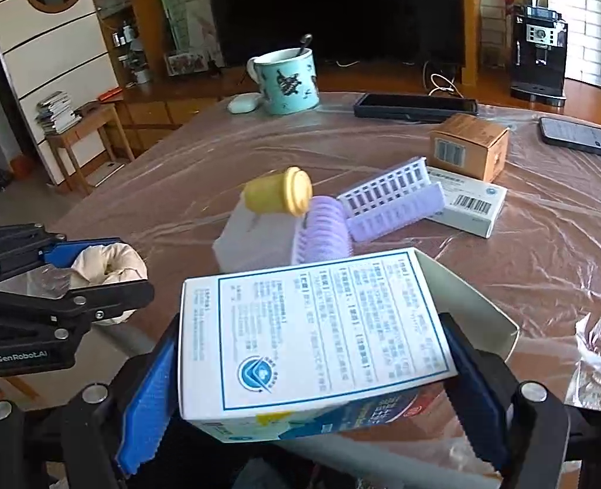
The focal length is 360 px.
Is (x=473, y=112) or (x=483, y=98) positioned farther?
(x=483, y=98)

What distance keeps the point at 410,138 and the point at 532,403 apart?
0.35m

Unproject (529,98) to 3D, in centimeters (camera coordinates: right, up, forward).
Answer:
(83.6, 52.7, 104.7)

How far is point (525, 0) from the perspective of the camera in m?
1.00

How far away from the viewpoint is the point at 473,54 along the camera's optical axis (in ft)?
3.76

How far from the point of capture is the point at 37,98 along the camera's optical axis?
1911 mm

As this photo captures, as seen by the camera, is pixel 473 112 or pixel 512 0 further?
pixel 512 0

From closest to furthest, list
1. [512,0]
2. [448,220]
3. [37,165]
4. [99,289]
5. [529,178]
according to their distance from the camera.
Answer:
1. [99,289]
2. [448,220]
3. [529,178]
4. [512,0]
5. [37,165]

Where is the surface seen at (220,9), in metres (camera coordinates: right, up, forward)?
(-0.415, 1.171, 1.507)

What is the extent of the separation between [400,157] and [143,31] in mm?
2463

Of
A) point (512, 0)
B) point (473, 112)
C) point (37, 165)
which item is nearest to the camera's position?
point (473, 112)

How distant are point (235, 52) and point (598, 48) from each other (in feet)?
5.96

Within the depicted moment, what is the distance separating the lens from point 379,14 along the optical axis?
1.23 metres

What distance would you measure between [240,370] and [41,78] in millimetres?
2839

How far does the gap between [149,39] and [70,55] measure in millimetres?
667

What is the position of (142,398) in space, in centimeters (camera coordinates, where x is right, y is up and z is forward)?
(-3.8, -3.7, 7.5)

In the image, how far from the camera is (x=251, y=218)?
271mm

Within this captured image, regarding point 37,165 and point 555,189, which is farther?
point 37,165

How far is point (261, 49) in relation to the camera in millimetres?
1588

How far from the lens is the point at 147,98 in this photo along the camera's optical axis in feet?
6.65

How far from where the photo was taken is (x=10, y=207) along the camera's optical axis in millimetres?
2439

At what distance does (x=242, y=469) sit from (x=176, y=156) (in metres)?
0.41

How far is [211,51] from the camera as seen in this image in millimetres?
1885
